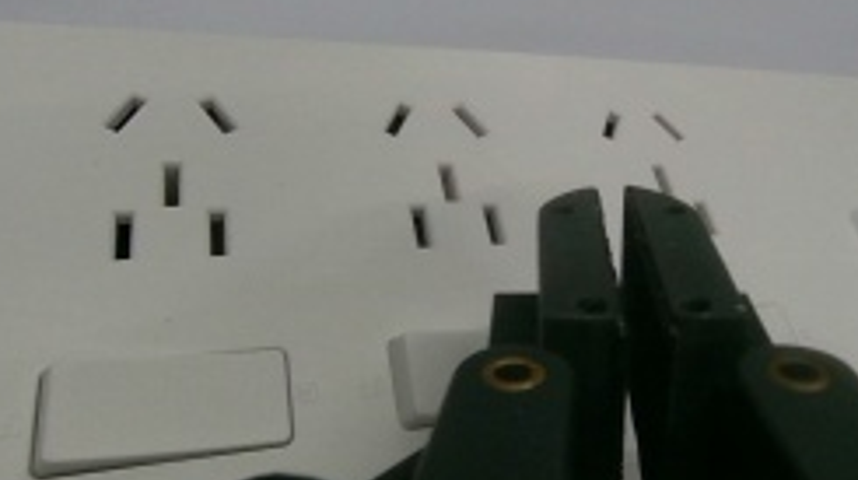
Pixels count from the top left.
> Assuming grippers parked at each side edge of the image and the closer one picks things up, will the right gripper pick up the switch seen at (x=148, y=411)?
No
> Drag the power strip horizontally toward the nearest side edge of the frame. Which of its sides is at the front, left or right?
Left
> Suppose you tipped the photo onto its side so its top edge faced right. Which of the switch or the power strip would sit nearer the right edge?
The power strip
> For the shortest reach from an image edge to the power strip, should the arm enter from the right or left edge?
Left
